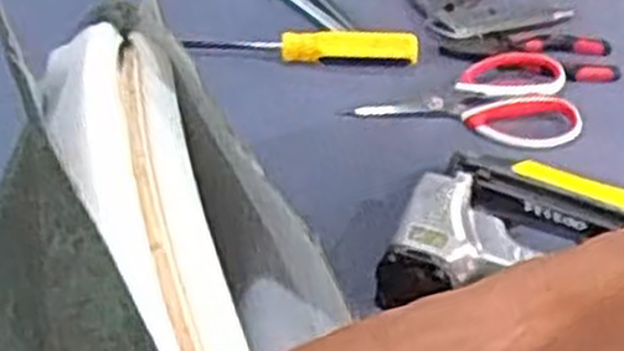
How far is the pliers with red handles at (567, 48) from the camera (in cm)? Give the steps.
Opposite edges: (438, 48), (618, 67)
Real size ≈ 16.0 cm
Size in pixels = √((618 - 438)² + (67 - 48)²) = 181 px
Focal length ≈ 990 px
Depth = focal length · real size / size in pixels = 990 · 16.0 / 181 = 87.5 cm
